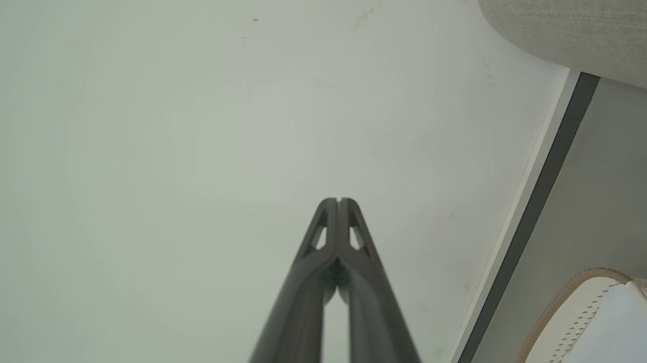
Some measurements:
closer to camera (the point at (412, 268) vs the point at (609, 315)) - The point at (609, 315).
depth reading for the point at (462, 192) - 62 cm.
depth order the point at (104, 148) vs the point at (196, 251) - farther - The point at (196, 251).
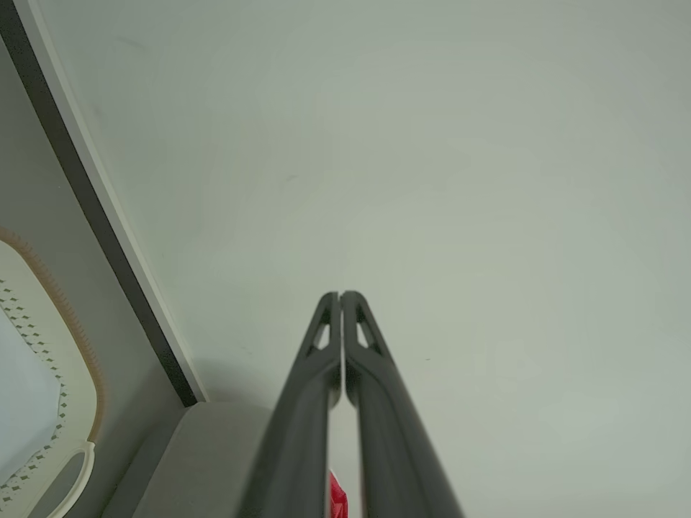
closer to camera (the point at (493, 73) vs the point at (328, 239)) - The point at (493, 73).
depth reading for the point at (450, 421) - 84 cm.
depth order the point at (350, 250) vs the point at (295, 32) - farther - The point at (350, 250).
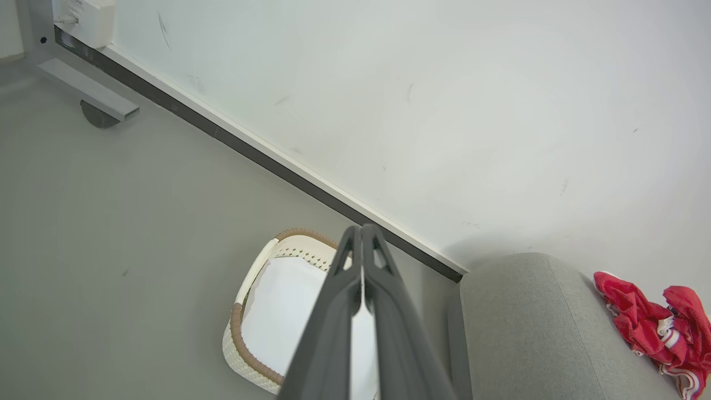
closer to camera (the point at (559, 29) vs the point at (96, 79)) - The point at (559, 29).
depth reading for the point at (299, 231) - 46 cm.
depth order the point at (406, 175) vs the point at (444, 18) - farther - The point at (406, 175).
